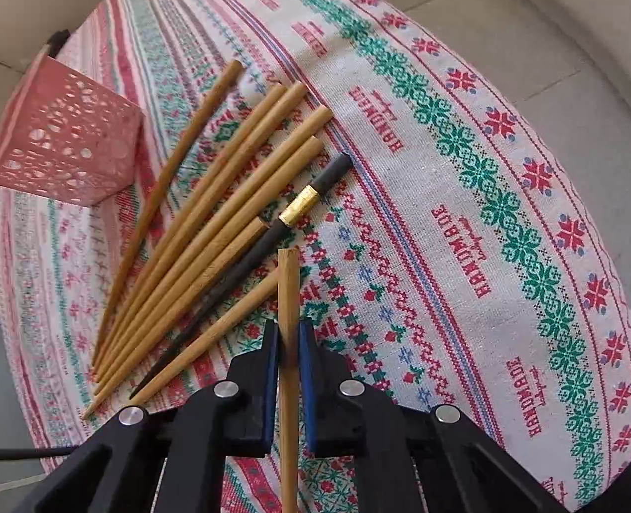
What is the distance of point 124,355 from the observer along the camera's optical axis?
14.7 centimetres

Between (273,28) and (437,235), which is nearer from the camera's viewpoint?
(437,235)

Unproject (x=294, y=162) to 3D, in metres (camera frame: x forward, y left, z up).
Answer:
(0.116, 0.008, 0.037)

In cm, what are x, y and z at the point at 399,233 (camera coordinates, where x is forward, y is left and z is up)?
(10.3, -2.9, 0.8)

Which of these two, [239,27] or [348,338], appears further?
[239,27]

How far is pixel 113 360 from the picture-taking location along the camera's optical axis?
0.500 ft

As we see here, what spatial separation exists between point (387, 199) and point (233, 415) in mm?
84

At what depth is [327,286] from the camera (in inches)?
4.41

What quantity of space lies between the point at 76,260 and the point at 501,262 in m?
0.246

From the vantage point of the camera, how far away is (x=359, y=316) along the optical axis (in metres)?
0.107

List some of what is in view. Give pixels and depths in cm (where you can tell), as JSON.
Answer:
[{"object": "striped embroidered tablecloth", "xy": [469, 165], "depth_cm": 9.5}, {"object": "gold band", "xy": [299, 206]}, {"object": "bamboo chopstick", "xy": [288, 349], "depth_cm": 11.1}, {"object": "pink perforated plastic holder", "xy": [65, 145]}]

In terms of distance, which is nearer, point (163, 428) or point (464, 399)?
point (163, 428)

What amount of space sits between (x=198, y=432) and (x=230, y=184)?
0.103m

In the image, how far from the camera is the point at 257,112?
0.407ft

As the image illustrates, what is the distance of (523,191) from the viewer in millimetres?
88

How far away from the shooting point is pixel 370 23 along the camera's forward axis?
11.0 centimetres

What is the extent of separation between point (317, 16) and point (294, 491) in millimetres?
220

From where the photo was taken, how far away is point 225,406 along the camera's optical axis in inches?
2.80
